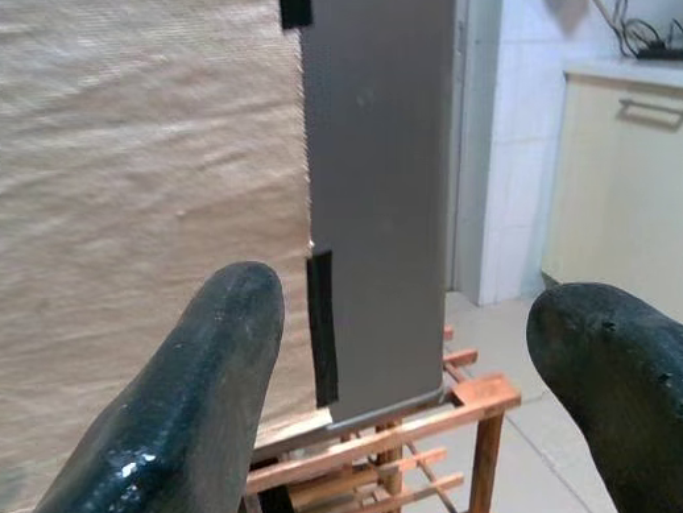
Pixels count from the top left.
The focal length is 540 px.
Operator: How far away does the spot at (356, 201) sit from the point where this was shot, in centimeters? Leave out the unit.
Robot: 31.6
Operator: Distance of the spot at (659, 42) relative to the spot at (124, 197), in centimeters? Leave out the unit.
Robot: 145.7
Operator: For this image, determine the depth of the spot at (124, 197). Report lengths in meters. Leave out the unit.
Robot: 0.273
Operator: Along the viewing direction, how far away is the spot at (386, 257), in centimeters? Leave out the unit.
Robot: 34.0
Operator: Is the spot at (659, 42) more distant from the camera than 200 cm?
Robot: no
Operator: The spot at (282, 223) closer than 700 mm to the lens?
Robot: yes
